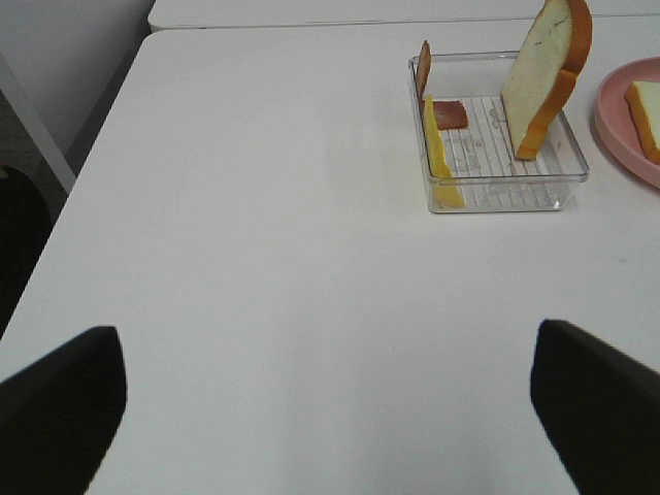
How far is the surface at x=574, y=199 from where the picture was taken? 47.2 centimetres.
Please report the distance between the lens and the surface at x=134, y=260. 44.1 centimetres.
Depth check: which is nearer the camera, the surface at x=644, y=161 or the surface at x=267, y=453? The surface at x=267, y=453.
